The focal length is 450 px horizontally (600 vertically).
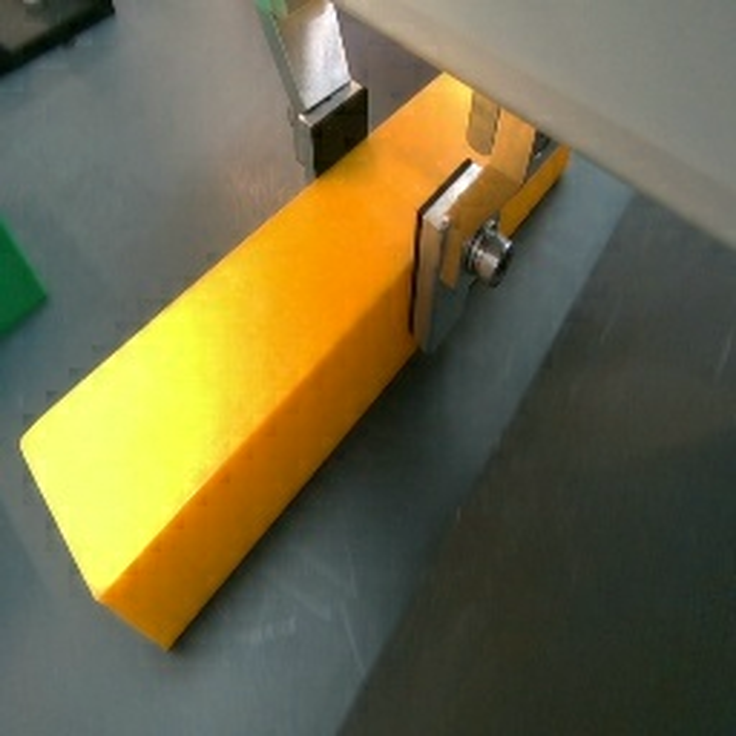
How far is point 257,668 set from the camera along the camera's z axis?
0.111 meters

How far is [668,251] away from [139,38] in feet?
0.855

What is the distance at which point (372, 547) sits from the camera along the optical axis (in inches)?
4.88

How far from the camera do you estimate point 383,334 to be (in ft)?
0.393

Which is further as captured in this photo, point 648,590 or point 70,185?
point 70,185

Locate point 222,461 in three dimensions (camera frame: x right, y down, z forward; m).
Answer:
(-0.028, 0.015, 0.092)

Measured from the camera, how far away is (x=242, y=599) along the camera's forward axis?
0.388 ft

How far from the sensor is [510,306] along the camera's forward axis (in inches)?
6.34

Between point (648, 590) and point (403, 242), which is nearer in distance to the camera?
point (648, 590)

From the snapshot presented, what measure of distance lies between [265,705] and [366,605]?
0.099 feet

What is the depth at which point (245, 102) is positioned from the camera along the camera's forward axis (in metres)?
0.215

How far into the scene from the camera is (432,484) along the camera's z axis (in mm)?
132

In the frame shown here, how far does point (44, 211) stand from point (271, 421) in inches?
5.90

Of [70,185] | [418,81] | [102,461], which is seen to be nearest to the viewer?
[102,461]

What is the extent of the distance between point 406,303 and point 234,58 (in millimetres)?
172

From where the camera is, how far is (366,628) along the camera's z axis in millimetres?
115

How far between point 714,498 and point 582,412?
37 mm

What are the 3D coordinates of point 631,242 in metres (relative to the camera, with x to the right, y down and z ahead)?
(0.092, -0.032, 0.151)

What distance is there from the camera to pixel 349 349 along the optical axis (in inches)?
4.33

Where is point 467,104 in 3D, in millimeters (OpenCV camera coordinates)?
(34, -63, 141)

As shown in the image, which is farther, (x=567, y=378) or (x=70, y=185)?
(x=70, y=185)

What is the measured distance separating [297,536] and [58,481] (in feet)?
0.193

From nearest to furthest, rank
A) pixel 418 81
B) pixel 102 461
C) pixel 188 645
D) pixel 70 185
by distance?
pixel 102 461
pixel 188 645
pixel 70 185
pixel 418 81
